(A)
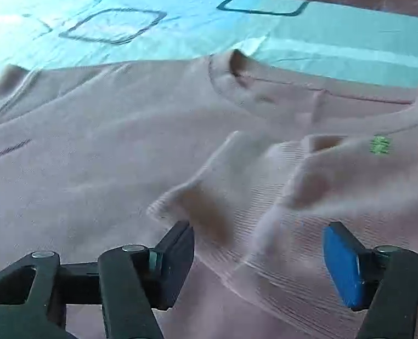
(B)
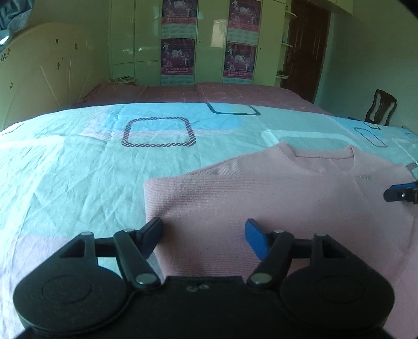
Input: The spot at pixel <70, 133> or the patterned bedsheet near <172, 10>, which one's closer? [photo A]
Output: the spot at pixel <70, 133>
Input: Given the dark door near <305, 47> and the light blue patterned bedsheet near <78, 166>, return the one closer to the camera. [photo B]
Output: the light blue patterned bedsheet
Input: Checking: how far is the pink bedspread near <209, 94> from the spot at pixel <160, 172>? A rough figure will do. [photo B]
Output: 51 inches
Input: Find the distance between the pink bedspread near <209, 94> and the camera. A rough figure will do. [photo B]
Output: 53 inches
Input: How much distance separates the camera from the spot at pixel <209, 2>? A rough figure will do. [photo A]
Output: 19 inches
